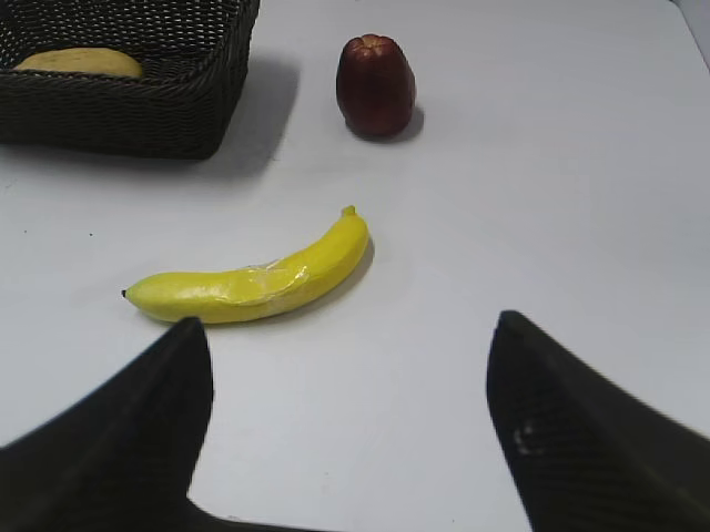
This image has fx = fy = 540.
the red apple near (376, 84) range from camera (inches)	17.8
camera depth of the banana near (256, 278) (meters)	0.365
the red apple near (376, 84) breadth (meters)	0.068
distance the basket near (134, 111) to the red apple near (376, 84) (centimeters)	19.3
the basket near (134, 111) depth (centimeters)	42.7
